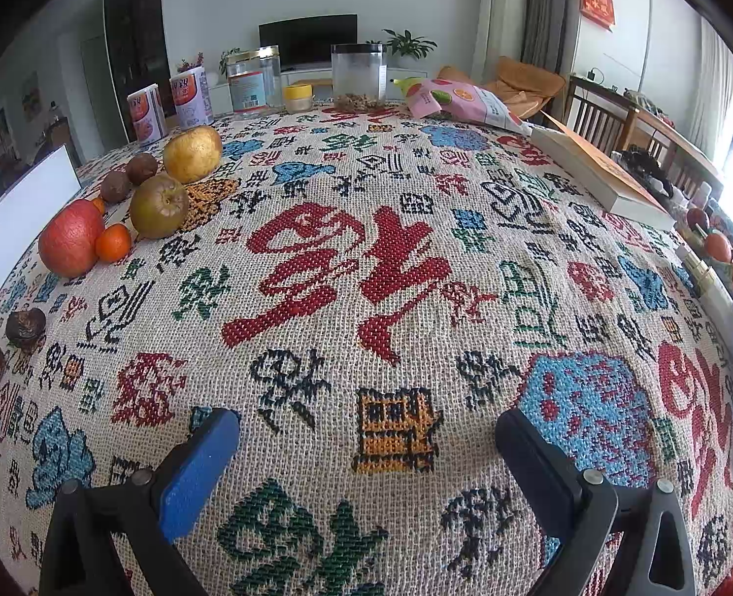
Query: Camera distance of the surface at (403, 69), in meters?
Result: Roughly 2.059 meters from the viewpoint.
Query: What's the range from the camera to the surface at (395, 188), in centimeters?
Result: I'd say 21.0 centimeters.
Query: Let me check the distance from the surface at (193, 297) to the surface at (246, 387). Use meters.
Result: Somewhere around 0.070 meters.
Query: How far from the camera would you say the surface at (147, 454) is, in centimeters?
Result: Looks like 9.1 centimeters.
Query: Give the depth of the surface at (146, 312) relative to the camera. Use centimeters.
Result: Roughly 14.2 centimeters.
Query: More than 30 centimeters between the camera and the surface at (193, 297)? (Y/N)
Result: N
